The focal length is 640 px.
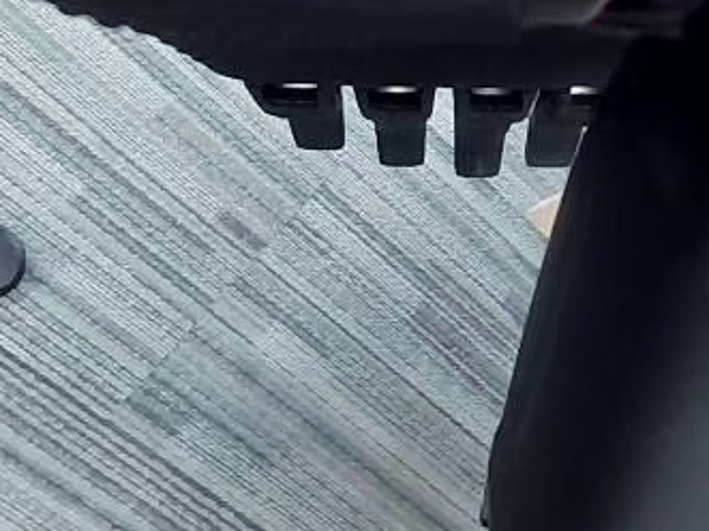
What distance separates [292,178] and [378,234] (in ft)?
0.327

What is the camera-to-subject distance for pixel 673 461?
4.5 centimetres

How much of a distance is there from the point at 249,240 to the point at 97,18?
553mm

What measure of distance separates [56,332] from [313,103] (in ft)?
1.679

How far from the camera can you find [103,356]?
1.854ft

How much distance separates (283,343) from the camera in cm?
60.6

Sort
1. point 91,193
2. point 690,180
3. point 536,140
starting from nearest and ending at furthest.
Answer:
point 690,180
point 536,140
point 91,193

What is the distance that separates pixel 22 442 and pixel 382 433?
29.0 cm

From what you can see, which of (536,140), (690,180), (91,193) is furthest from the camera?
(91,193)

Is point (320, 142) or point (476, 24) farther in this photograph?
point (320, 142)

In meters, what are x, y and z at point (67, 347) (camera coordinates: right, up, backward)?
(-0.228, -0.066, -0.559)

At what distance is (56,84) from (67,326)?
8.06 inches

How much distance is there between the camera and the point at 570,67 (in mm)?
65

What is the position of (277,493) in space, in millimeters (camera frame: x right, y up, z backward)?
(-66, -200, -587)

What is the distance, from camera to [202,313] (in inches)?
23.30

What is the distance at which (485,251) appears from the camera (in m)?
0.670

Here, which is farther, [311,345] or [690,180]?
[311,345]

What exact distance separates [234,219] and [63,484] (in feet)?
0.820

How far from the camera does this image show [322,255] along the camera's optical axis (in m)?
0.627

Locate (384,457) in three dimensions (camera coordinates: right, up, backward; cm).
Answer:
(3.0, -18.2, -61.6)

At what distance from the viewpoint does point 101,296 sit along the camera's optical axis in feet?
1.877

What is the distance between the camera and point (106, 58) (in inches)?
23.23
